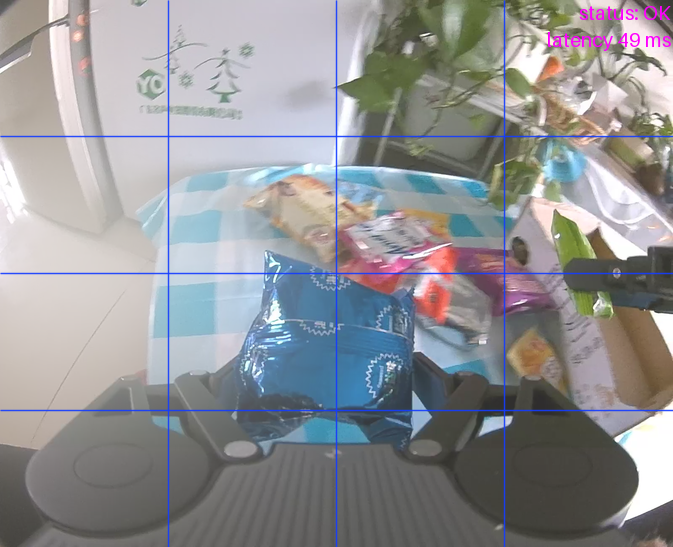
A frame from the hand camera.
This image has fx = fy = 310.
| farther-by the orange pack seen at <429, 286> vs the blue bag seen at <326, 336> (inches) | 5.1 |
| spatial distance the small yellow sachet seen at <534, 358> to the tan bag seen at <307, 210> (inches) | 10.2 |
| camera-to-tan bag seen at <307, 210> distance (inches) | 11.3 |
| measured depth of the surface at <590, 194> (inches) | 17.5 |
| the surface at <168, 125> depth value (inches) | 17.4 |
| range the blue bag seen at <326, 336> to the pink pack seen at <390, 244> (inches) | 6.4 |
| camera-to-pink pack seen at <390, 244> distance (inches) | 10.2 |
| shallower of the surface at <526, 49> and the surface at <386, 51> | surface at <526, 49> |
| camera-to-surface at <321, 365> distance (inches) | 4.2 |
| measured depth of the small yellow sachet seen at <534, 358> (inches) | 9.7 |
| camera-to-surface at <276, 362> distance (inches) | 4.3 |
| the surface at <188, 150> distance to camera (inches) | 18.7 |
